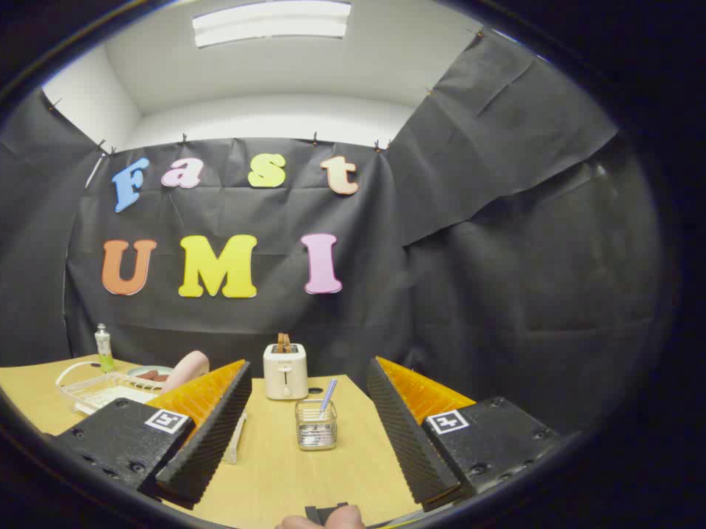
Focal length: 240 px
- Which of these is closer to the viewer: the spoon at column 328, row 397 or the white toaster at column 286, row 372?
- The spoon
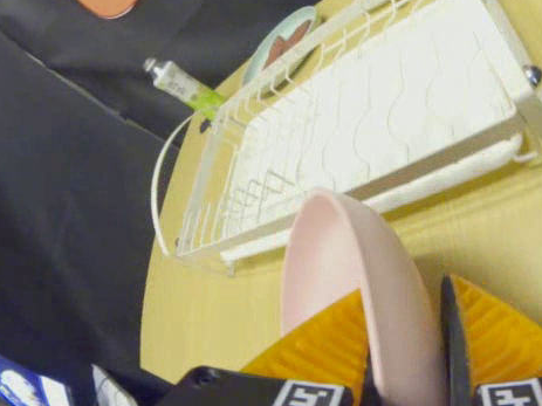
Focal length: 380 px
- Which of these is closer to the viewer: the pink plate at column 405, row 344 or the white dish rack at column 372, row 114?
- The pink plate
